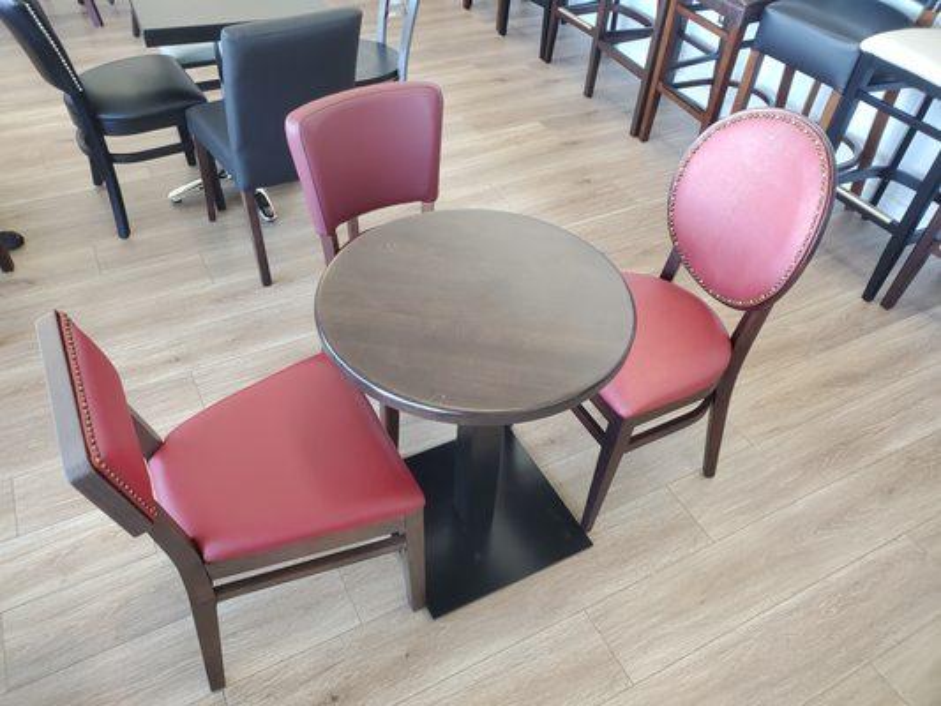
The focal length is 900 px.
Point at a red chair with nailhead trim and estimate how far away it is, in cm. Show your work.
Pixel: (733, 262)
Edges: (588, 526), (797, 117)
Size in pixels = sqrt((797 - 588)^2 + (526 - 117)^2) = 459 px
Real size ≈ 92.4 cm
Depth = focal length * real size / size in pixels = 900 * 92.4 / 459 = 181.2 cm
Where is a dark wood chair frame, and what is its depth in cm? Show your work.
Pixel: (186, 551)
Edges: (55, 428), (419, 608)
Size in pixels = sqrt((419 - 55)^2 + (608 - 428)^2) = 406 px
Real size ≈ 69.5 cm
Depth = focal length * real size / size in pixels = 900 * 69.5 / 406 = 154.1 cm
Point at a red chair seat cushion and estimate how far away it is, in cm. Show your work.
Pixel: (281, 465)
Edges: (154, 486), (394, 447)
Size in pixels = sqrt((394 - 154)^2 + (486 - 447)^2) = 243 px
Real size ≈ 43.0 cm
Depth = focal length * real size / size in pixels = 900 * 43.0 / 243 = 159.3 cm
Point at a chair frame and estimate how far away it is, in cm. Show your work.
Pixel: (703, 399)
Edges: (583, 526), (834, 170)
Size in pixels = sqrt((834 - 583)^2 + (526 - 170)^2) = 436 px
Real size ≈ 90.2 cm
Depth = focal length * real size / size in pixels = 900 * 90.2 / 436 = 186.2 cm
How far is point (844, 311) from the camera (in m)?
2.658
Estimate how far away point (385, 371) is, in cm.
145.0
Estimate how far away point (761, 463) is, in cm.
220.1
